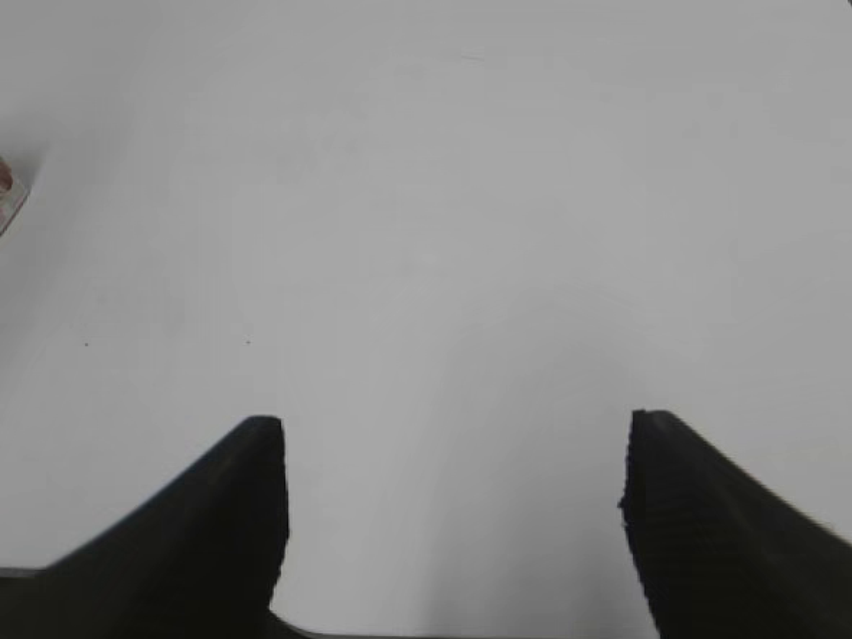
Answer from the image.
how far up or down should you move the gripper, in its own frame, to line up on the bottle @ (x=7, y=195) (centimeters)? 4.1 down
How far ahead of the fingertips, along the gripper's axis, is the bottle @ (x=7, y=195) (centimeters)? 35.0
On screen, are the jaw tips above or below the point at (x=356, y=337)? Below
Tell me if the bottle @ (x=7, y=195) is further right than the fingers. No
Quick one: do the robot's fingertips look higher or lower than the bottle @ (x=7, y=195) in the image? Lower
